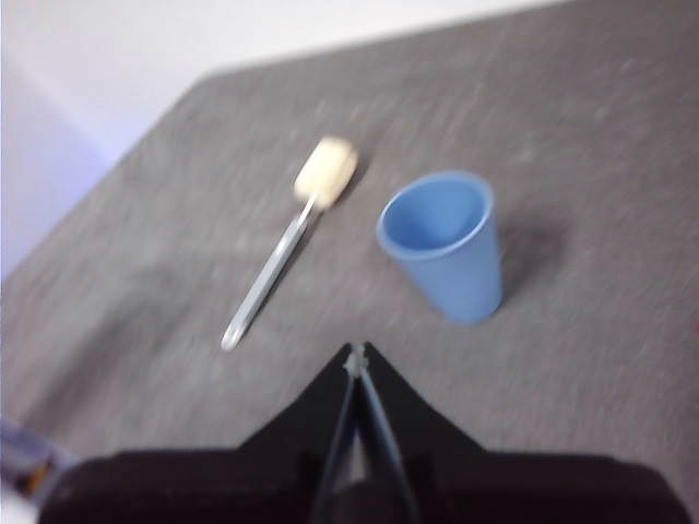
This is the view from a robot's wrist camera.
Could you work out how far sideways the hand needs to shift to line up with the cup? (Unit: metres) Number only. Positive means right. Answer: +0.064
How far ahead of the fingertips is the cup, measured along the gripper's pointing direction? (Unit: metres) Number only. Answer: 0.271
